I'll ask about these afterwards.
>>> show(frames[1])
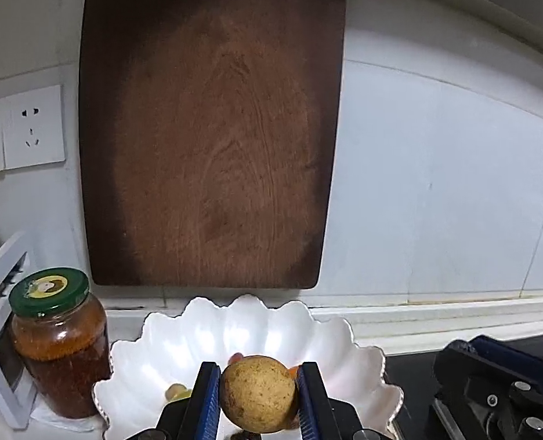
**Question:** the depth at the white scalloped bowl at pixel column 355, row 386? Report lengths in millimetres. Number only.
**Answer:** 337

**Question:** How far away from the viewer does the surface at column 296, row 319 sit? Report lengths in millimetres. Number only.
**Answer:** 415

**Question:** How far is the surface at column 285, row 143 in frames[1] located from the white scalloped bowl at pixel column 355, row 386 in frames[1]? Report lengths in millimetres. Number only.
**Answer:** 261

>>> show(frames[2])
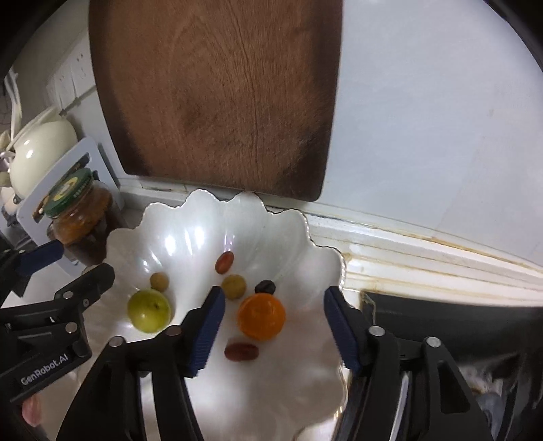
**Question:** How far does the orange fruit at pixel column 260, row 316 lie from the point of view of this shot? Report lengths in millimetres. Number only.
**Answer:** 171

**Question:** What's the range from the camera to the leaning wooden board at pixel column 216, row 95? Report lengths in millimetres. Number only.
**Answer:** 132

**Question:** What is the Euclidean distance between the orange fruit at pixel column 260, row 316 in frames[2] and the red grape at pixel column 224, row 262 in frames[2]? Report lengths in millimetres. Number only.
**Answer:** 86

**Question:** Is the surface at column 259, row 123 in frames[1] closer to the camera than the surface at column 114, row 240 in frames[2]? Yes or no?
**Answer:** no

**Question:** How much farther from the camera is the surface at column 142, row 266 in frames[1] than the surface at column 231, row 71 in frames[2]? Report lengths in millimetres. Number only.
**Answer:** 262

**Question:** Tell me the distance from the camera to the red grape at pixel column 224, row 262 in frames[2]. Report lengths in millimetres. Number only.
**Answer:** 233

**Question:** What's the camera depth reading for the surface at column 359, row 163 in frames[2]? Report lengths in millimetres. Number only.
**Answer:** 177

